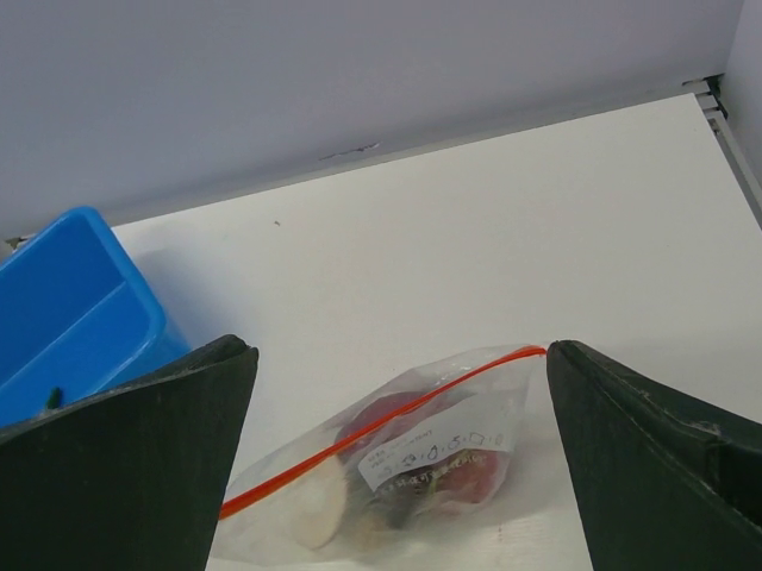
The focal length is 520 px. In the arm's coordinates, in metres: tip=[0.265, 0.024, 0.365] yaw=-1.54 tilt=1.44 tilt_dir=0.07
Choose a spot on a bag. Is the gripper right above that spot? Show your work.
Bag: at (399, 464)
Where the gripper would land: (526, 517)
Offset right in the image ≈ -0.074 m
Offset up in the image ≈ 0.021 m
Image right, in the arm's axes = (cos(yaw), sin(yaw)) = (cos(-1.54), sin(-1.54)) = (0.031, -1.000)
Image up, in the arm's axes = (-sin(yaw), cos(yaw)) = (1.000, 0.031)
Move = offset right × image right + offset up × image up = -0.074 × (0.031, -1.000) + 0.021 × (1.000, 0.031) = (0.019, 0.075) m
Goal = tip + move = (0.265, 0.024) + (0.019, 0.075) = (0.284, 0.099) m
Length of the move = √(0.019² + 0.075²) = 0.077 m
Lined up (within 0.02 m)? 0.077 ≥ 0.02, so no
